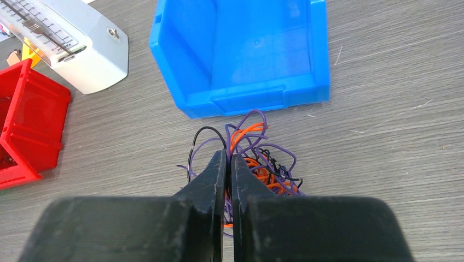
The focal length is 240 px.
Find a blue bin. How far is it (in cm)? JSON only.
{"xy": [241, 49], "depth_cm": 31.8}
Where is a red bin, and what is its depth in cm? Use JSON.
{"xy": [34, 97], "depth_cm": 34.8}
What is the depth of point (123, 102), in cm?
36.3
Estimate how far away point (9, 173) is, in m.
0.328
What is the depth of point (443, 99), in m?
0.217
